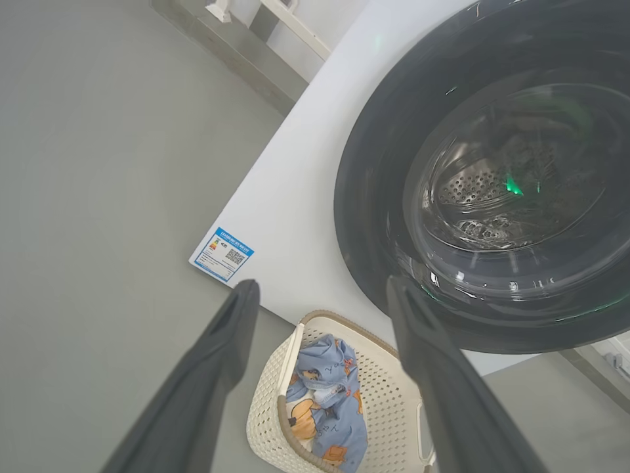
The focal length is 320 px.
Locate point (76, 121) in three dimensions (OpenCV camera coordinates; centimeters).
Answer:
(-41.5, -19.9, 56.4)

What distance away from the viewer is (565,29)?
0.842 feet

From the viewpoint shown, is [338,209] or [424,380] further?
[338,209]

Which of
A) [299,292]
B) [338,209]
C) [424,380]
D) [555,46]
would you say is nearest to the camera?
[424,380]

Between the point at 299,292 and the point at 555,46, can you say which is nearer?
the point at 555,46

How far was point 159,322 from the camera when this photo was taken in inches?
18.81

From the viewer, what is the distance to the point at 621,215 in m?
0.386

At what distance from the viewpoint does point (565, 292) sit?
43.2 centimetres

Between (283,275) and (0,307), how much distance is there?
343 millimetres

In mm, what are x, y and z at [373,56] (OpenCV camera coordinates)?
(57, -176, 310)

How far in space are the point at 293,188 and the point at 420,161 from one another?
159 millimetres

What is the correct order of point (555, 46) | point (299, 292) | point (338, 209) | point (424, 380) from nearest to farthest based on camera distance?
point (424, 380) → point (555, 46) → point (338, 209) → point (299, 292)

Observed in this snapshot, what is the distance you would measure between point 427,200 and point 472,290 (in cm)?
15.8

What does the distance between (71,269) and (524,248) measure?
64.2cm

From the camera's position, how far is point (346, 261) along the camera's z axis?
0.440m

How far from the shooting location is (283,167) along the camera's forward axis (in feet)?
1.312

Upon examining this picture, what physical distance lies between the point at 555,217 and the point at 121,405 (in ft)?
2.007

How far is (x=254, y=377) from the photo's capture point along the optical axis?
51.0cm

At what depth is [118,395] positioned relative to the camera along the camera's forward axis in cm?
40.1

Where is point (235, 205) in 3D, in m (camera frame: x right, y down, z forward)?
(-0.109, -0.042, 0.448)

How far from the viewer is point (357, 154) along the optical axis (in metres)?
0.344

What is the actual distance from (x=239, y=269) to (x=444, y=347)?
473 millimetres
